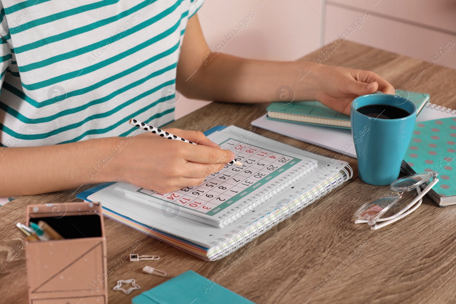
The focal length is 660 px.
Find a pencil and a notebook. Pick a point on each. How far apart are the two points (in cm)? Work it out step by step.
Pencil: at (168, 135), depth: about 86.4 cm
Notebook: at (240, 228), depth: about 78.9 cm
Offset across the image: about 14.8 cm
Depth offset = 86.4 - 78.9 = 7.5 cm
Total distance = sqrt(offset across the image^2 + depth offset^2) = sqrt(14.8^2 + 7.5^2) = 16.6 cm
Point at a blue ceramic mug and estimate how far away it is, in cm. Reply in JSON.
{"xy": [380, 138], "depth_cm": 85.2}
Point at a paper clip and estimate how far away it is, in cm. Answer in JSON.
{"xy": [142, 257], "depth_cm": 77.8}
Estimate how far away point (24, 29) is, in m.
0.924
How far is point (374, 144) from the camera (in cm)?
86.1
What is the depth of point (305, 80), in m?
1.077
